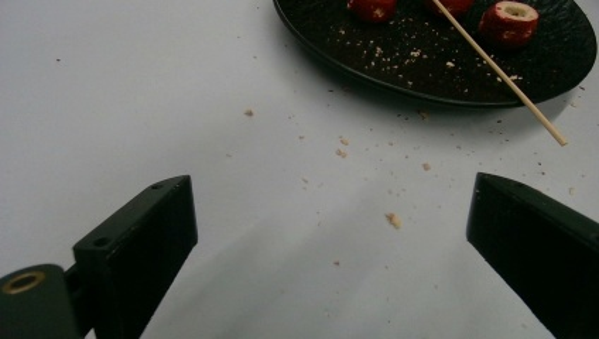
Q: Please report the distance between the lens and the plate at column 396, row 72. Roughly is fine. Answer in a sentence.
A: The range from the camera to the plate at column 396, row 72 is 168 mm.
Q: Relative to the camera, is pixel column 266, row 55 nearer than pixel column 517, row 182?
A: no
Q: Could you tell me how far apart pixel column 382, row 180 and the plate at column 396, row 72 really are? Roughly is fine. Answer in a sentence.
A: The 3D distance between pixel column 382, row 180 and the plate at column 396, row 72 comes to 63 mm.
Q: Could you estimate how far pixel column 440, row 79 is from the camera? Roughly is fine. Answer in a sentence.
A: The distance between the lens and pixel column 440, row 79 is 171 mm.
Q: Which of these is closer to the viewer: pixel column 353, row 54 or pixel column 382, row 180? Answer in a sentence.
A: Pixel column 353, row 54 and pixel column 382, row 180 differ in depth, and the closer of them is pixel column 382, row 180.
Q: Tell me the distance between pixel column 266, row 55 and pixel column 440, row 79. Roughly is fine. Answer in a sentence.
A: The direct distance between pixel column 266, row 55 and pixel column 440, row 79 works out to 105 mm.
